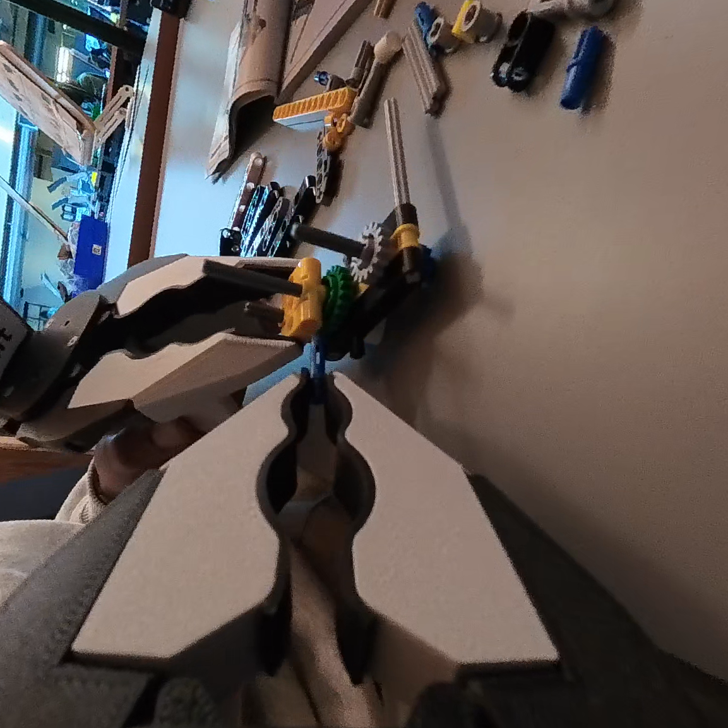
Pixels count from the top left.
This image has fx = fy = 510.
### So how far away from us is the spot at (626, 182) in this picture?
113 millimetres

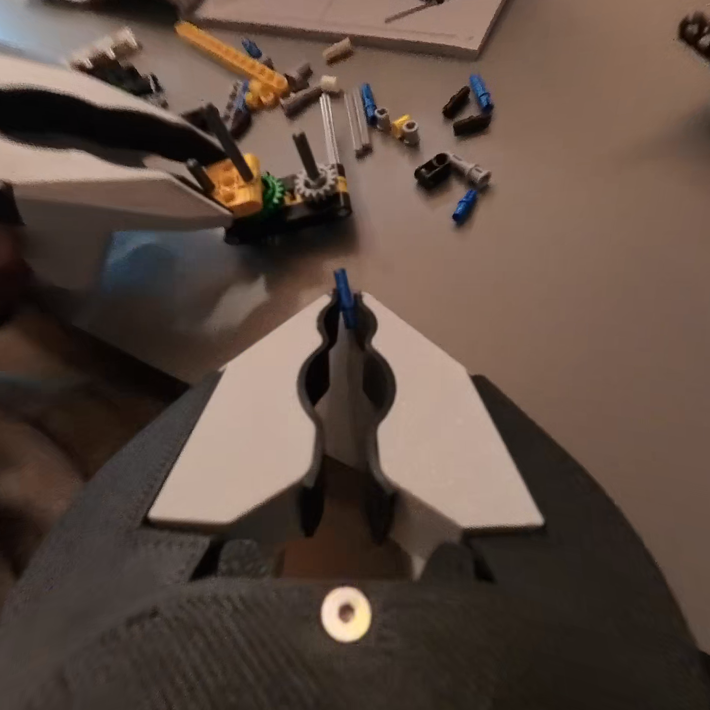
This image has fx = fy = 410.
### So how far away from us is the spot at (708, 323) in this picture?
138 millimetres

